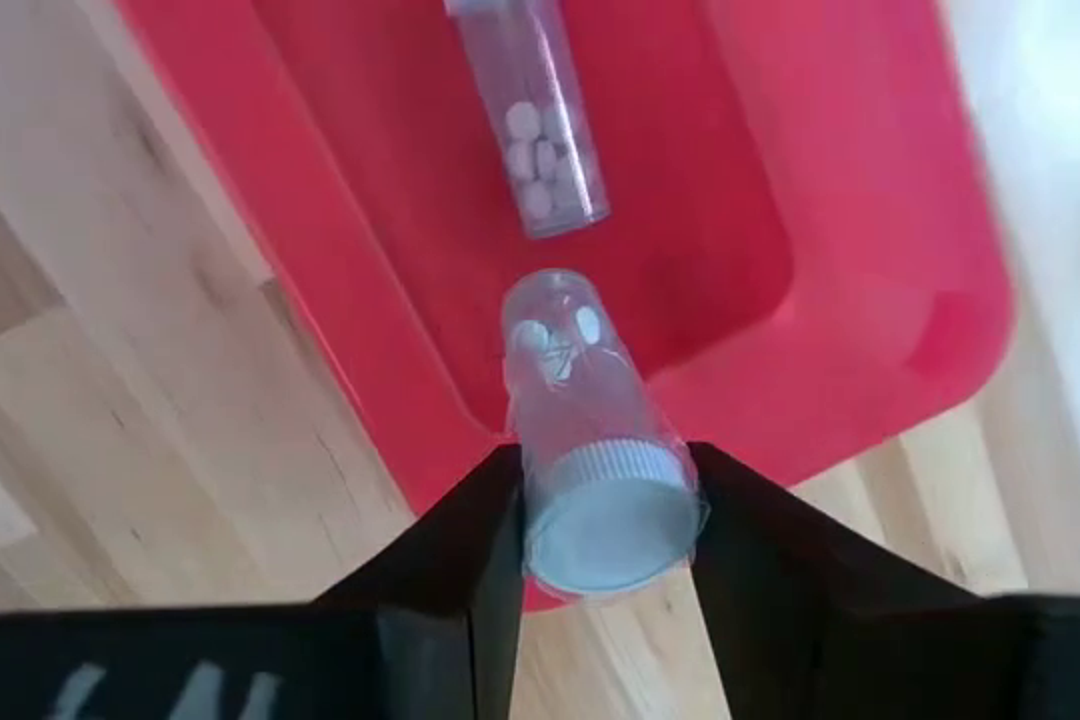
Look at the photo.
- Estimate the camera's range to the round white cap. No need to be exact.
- 0.09 m
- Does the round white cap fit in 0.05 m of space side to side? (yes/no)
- Yes
